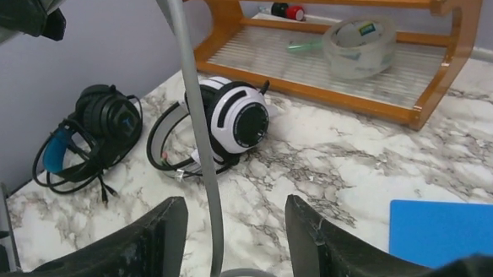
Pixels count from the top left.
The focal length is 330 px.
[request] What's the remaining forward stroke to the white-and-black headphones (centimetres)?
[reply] 25.9
